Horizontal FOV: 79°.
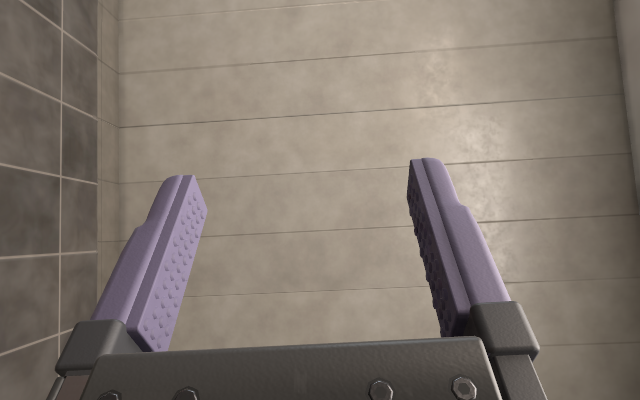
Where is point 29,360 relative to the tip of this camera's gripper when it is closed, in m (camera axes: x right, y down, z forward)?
(-0.291, 0.169, 0.268)

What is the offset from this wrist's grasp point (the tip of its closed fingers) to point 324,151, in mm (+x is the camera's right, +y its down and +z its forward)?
(29, -245, 1878)

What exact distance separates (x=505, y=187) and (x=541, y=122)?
0.378m

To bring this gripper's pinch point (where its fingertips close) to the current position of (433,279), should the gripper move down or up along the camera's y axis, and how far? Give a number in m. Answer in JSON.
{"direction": "down", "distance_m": 0.025}

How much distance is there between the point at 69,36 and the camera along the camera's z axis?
487 mm

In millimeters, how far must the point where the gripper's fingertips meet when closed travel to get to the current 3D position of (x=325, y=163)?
1881

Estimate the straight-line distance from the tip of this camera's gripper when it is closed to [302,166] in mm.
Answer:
1886

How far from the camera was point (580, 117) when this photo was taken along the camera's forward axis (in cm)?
195.0

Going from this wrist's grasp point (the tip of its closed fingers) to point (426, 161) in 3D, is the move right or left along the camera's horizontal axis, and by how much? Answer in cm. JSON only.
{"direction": "right", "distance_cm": 3.8}

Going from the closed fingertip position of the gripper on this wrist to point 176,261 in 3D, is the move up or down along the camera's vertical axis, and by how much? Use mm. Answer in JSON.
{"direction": "down", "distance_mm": 22}

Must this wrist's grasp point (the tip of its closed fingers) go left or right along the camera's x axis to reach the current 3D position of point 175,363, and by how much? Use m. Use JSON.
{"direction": "left", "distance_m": 0.020}

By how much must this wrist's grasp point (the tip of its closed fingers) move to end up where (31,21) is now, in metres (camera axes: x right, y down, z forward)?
(-0.310, -0.190, 0.296)

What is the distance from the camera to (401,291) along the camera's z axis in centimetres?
192.5

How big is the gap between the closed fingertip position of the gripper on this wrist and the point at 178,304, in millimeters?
53

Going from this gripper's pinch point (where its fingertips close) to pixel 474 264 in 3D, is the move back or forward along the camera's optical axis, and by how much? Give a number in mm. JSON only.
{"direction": "back", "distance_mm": 40}

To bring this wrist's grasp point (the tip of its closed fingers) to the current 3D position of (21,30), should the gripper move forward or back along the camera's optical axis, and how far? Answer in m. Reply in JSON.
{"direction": "forward", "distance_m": 0.282}

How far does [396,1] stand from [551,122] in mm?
1008

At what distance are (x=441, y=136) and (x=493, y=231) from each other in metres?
0.537

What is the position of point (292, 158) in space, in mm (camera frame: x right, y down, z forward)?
(-142, -214, 2014)

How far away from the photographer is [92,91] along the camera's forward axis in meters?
0.527
